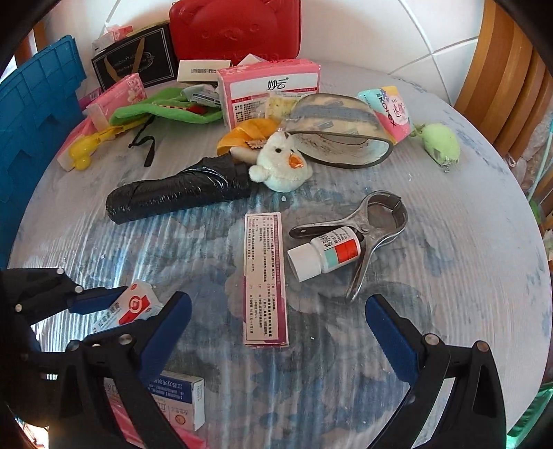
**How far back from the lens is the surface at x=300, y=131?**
roughly 18.5 cm

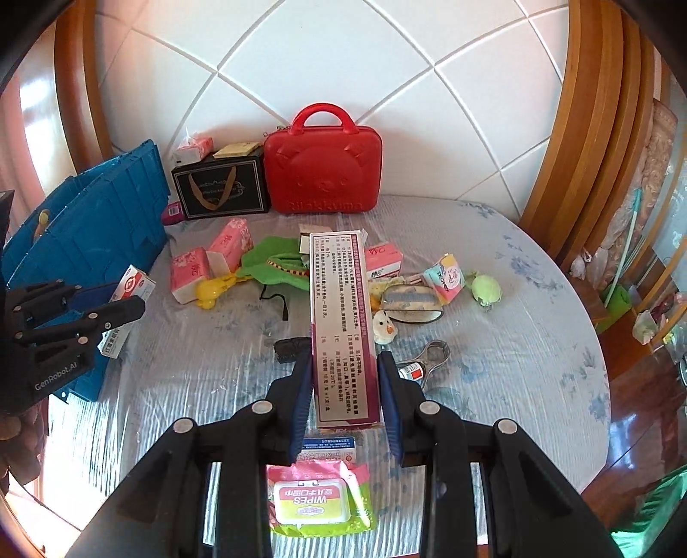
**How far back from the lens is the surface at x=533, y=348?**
roughly 43.6 cm

